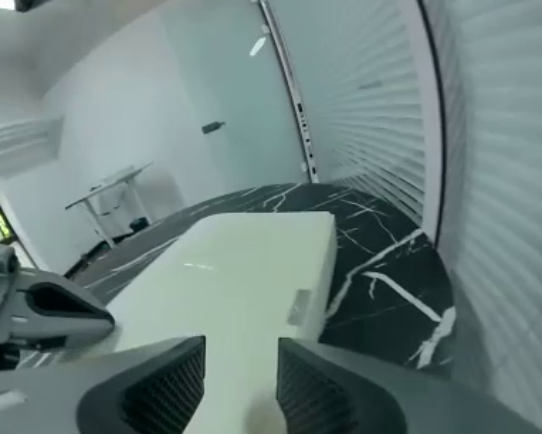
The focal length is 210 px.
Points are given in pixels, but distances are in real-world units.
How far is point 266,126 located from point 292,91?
422 millimetres

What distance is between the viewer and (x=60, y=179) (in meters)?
2.193

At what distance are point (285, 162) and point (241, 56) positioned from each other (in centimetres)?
110.2

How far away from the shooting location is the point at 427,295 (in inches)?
7.54

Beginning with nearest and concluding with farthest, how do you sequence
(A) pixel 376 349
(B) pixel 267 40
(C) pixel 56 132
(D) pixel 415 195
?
(A) pixel 376 349, (D) pixel 415 195, (B) pixel 267 40, (C) pixel 56 132

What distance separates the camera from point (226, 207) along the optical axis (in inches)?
23.55

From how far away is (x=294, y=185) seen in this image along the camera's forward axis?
61.2 cm

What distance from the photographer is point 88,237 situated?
2544mm

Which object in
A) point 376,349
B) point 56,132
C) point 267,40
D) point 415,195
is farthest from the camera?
point 56,132

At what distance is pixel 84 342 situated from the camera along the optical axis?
0.139m

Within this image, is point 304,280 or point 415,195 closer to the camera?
point 304,280

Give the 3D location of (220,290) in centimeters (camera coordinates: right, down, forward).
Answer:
(-4.5, 6.6, 18.1)

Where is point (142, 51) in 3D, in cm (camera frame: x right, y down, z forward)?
(-126.9, -176.6, 169.6)

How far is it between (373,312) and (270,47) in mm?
2240

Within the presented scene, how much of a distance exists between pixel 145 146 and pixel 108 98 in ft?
2.491

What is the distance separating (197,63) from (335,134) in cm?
178.3

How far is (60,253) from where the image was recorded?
81.25 inches

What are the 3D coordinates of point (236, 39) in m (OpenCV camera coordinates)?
(-0.271, -1.651, 1.661)

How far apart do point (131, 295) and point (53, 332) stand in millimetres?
109

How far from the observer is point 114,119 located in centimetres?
200.2

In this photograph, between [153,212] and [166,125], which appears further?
[153,212]

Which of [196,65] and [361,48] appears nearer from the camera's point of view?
[361,48]

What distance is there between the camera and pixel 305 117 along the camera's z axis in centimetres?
117.9
